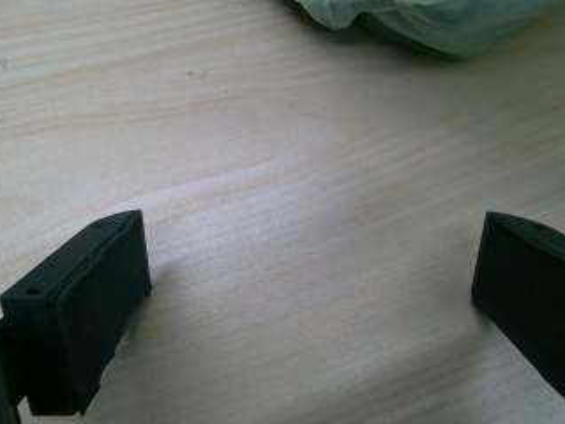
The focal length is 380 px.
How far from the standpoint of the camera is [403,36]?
0.13m

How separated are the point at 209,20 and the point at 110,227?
0.348 feet

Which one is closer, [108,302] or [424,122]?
[108,302]

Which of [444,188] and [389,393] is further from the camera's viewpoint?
[444,188]

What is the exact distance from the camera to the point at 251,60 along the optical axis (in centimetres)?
14.0

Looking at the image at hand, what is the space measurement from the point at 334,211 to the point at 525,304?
0.173 feet

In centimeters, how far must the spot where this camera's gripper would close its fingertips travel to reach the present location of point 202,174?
3.8

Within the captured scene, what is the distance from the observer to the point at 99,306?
69 millimetres

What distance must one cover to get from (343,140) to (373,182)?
1.8cm

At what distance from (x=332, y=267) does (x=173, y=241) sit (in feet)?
0.15

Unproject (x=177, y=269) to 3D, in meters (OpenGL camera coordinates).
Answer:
(-0.029, -0.016, -0.104)

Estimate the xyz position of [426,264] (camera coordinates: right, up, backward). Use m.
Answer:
(0.040, -0.014, -0.106)

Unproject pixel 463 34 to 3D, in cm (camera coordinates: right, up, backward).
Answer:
(6.2, 6.0, -13.1)

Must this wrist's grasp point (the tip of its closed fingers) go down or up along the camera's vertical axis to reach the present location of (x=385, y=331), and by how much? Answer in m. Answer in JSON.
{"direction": "down", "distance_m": 0.023}

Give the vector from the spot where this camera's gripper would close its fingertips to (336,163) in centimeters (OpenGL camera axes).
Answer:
(0.9, 2.3, -0.7)

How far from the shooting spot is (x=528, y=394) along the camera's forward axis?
90 mm

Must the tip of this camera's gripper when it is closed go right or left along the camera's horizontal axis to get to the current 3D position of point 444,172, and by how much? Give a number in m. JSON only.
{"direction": "right", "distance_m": 0.042}

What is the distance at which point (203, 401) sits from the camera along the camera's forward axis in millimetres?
89

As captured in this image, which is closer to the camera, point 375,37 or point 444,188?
point 444,188

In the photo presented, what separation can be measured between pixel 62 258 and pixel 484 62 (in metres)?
0.15

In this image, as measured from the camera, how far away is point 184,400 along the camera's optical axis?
0.294 feet

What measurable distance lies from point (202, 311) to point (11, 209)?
0.07 m

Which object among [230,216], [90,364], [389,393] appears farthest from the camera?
[230,216]

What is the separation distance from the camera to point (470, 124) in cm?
12.8

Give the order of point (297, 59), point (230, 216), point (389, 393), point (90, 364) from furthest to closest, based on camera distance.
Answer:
point (297, 59)
point (230, 216)
point (389, 393)
point (90, 364)

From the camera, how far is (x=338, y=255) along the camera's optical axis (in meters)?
0.11

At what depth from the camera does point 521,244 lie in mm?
76
